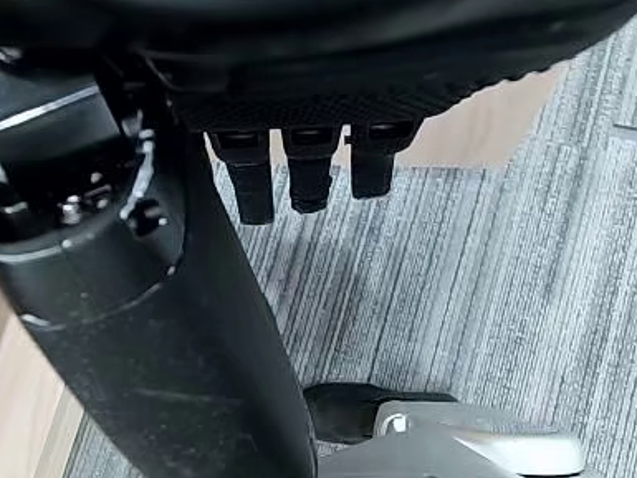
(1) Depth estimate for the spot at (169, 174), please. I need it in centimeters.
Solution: 7.6 centimeters.
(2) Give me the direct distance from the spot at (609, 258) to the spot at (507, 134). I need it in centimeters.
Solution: 19.6 centimeters.
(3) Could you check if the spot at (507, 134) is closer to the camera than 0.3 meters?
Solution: No.
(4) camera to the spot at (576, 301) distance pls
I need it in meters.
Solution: 0.621 meters.
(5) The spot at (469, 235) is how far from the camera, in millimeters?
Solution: 641 millimeters.
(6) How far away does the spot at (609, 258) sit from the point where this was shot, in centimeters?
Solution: 63.0 centimeters.
